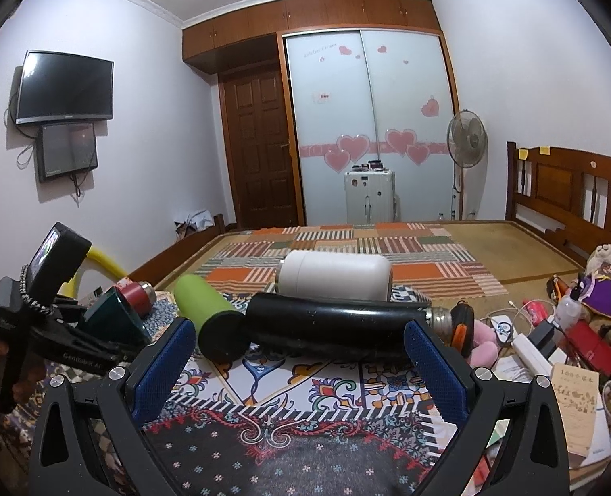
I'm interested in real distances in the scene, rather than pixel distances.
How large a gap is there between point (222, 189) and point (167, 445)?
2.980 metres

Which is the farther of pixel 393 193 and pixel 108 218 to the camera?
pixel 393 193

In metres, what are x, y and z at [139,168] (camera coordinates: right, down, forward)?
(-1.192, -0.582, 1.449)

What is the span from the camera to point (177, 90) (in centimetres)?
179.5

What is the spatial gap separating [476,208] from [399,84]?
49.22 inches

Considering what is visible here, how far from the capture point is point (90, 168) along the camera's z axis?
0.945 metres

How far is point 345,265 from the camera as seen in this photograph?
283 mm

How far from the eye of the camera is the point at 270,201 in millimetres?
2869

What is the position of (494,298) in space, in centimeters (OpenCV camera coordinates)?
(55.2, 14.4, 56.4)

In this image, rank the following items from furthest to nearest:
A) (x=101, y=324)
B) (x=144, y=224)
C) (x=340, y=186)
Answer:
(x=340, y=186) → (x=144, y=224) → (x=101, y=324)

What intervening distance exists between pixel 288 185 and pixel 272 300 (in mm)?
2636

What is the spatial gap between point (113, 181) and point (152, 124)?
645mm

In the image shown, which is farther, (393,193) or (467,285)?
(393,193)

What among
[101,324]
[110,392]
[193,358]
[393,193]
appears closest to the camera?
[110,392]

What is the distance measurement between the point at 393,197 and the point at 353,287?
166.6 cm

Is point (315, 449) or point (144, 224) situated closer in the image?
point (315, 449)

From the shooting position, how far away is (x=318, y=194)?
85.82 inches

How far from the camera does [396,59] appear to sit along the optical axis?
1622mm

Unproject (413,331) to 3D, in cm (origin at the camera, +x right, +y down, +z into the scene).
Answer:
(5.1, 3.9, 10.4)

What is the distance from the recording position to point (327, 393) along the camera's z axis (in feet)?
0.662

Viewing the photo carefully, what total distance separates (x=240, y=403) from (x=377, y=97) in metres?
2.254

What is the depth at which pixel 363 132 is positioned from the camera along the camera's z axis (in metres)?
1.928

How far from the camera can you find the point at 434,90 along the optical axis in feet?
5.460
